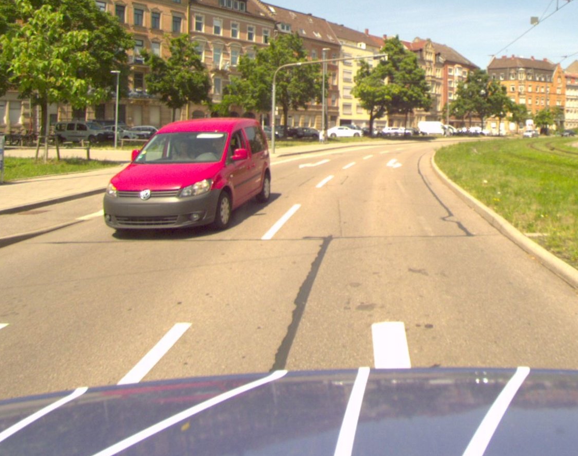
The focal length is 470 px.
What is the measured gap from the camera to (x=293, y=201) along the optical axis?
436 inches

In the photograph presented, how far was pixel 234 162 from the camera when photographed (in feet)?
26.7

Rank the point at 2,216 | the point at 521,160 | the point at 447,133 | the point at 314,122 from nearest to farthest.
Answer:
the point at 2,216 → the point at 521,160 → the point at 447,133 → the point at 314,122

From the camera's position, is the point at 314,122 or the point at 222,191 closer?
the point at 222,191

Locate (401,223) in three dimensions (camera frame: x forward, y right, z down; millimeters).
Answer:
(8191, 2023, -65)

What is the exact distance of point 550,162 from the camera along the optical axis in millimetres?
18138

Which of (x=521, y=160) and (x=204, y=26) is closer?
(x=521, y=160)

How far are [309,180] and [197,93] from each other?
25.2 m

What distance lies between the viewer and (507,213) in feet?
26.0

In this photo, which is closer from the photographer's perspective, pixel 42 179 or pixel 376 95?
pixel 42 179

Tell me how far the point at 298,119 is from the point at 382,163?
49459mm

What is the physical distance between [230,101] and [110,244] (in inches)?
2107

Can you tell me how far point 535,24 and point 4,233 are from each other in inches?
701

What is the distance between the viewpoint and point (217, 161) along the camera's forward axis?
349 inches

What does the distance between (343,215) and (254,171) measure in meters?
1.91

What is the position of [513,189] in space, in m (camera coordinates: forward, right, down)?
(10.73, 5.47, -0.86)

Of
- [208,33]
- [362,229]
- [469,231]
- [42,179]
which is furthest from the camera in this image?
[208,33]

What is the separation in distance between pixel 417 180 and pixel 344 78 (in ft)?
211

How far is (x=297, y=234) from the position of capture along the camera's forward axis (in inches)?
311

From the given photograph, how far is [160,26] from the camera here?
52.3 m

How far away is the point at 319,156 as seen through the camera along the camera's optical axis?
28259 mm

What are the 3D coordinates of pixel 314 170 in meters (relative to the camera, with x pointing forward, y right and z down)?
(18.87, 1.16, -2.31)

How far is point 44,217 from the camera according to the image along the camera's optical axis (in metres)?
10.5
